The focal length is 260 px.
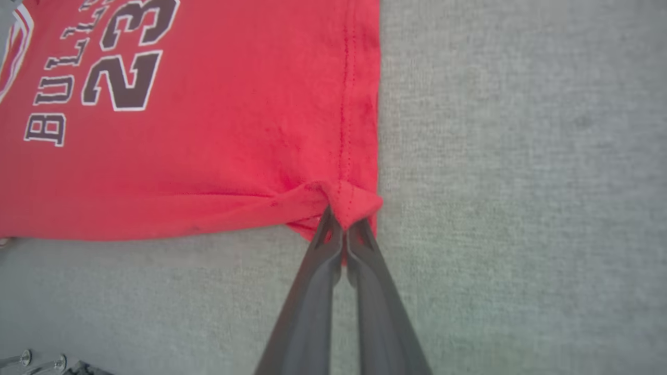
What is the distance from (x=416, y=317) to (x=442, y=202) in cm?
4.6

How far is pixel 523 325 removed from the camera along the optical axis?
0.294ft

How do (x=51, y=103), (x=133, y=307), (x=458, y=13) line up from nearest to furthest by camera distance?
(x=458, y=13) → (x=133, y=307) → (x=51, y=103)

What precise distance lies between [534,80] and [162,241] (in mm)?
196

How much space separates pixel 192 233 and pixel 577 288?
6.65 inches

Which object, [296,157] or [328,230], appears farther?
[296,157]

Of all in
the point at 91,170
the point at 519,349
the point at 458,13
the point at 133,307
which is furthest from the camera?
the point at 91,170

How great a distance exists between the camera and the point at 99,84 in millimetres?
182

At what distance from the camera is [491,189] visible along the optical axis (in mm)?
98

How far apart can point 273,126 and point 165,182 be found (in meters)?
0.076

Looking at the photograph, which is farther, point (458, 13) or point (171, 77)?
point (171, 77)

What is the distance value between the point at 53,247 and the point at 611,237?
31.4cm

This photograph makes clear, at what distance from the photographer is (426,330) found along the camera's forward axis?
3.87 inches

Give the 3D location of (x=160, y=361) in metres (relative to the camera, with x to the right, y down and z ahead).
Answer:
(-0.099, 0.099, 0.141)

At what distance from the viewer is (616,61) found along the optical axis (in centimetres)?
9.3

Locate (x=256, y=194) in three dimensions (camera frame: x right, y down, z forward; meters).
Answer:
(-0.039, 0.004, 0.129)

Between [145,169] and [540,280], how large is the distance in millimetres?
204

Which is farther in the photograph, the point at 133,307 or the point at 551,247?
the point at 133,307

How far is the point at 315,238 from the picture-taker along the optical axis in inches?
3.32

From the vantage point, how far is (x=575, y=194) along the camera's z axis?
0.090 metres

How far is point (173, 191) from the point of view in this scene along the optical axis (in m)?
0.145

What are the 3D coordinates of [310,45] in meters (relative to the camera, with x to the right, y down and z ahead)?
(-0.012, -0.072, 0.131)

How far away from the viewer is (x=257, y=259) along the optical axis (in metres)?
0.124
